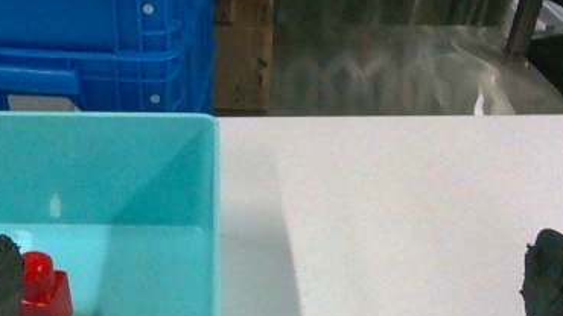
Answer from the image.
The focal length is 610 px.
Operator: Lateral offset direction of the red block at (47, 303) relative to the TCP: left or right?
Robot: Pretty sure it's left.
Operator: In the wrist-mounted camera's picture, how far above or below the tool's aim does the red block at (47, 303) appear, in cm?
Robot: It's 20.9 cm down.
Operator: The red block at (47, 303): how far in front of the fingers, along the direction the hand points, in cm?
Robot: Close to 18.4 cm.
